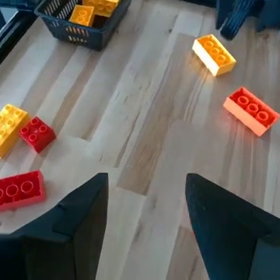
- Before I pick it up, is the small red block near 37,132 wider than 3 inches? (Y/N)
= N
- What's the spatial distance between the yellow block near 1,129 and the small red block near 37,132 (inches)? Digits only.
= 1.8
